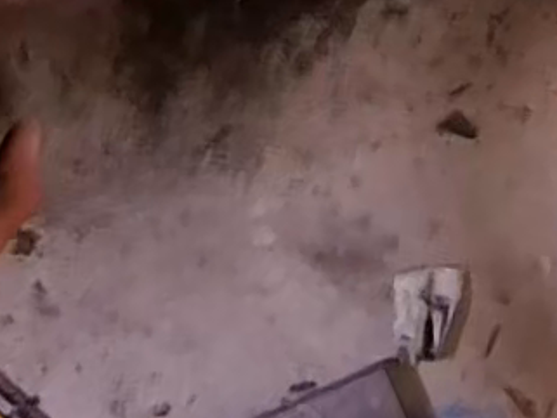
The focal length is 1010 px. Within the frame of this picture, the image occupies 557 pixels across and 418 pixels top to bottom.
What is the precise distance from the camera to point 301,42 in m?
0.721

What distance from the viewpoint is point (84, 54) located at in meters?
0.746

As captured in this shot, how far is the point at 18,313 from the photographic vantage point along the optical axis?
2.462 feet

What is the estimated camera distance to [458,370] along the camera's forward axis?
2.288 ft

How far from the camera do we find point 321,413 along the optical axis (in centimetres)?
69.0

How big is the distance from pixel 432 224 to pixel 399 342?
0.282 feet

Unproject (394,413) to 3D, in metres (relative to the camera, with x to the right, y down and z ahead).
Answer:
(0.081, 0.142, 0.695)

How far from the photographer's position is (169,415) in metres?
0.730

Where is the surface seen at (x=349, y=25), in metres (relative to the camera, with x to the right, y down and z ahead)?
(0.051, -0.131, 0.718)

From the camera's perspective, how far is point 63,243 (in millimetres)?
748

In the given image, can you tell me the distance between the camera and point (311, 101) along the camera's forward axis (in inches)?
28.30

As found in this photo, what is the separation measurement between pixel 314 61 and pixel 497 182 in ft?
0.510

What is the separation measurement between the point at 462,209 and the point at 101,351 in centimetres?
28.0

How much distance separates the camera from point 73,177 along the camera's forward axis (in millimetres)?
750

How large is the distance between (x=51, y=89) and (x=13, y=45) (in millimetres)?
42

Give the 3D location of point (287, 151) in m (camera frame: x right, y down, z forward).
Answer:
(0.006, -0.041, 0.722)

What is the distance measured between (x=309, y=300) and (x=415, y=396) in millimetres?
100

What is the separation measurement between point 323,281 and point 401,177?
9.3 centimetres
